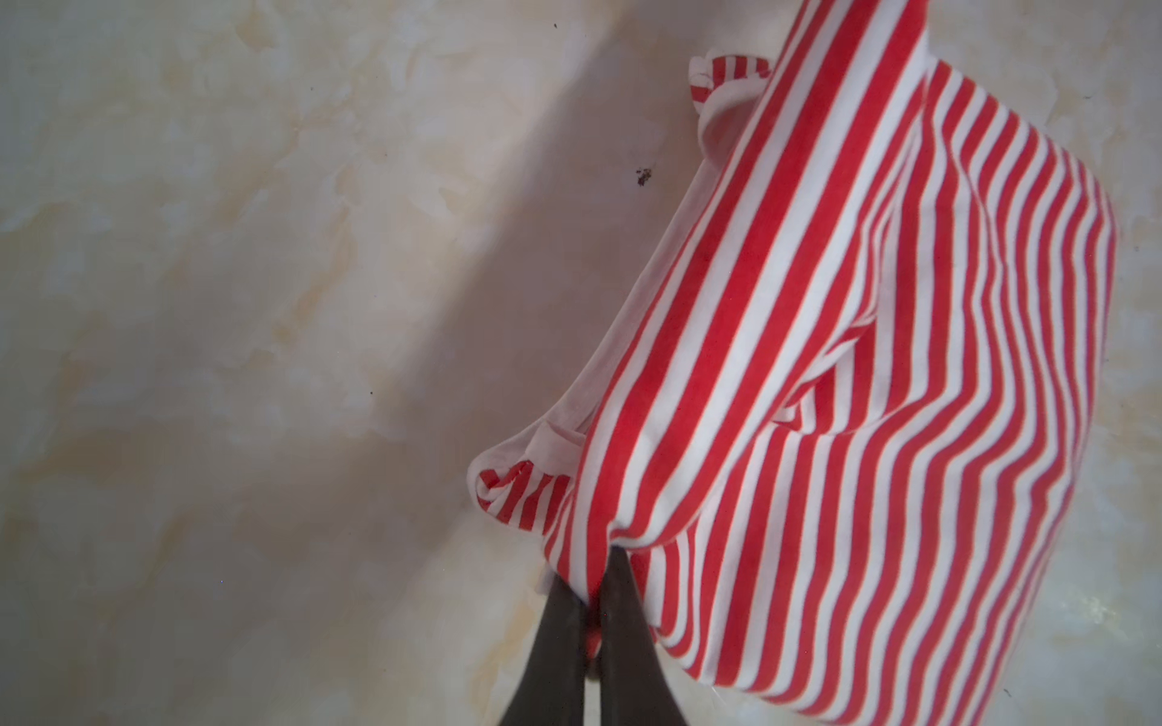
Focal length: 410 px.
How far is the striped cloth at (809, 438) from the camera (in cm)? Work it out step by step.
Real size ≈ 25.1 cm
Edge pixels: (684, 667), (995, 100)
Size in pixels = √((995 - 684)² + (667 - 100)²) = 647 px
Distance from the camera = focal length × real size / size in pixels = 410 × 25.1 / 647 = 15.9 cm
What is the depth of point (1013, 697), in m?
0.152
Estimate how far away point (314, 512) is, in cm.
15.5
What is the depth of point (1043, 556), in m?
0.154
